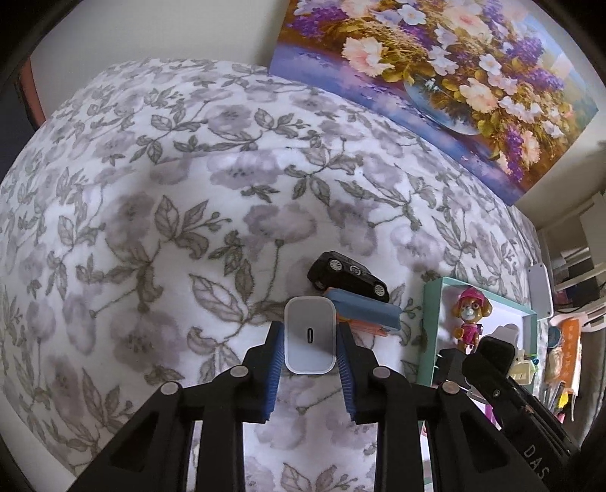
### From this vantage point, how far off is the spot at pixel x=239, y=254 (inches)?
7.9 inches

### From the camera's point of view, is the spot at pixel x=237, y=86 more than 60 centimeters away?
No

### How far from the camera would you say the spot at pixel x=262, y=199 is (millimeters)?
225 millimeters

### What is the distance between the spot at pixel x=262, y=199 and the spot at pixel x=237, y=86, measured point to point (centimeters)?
24.0 centimeters

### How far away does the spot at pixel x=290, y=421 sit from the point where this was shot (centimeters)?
16.6 centimeters

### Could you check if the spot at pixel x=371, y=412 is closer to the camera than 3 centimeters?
No

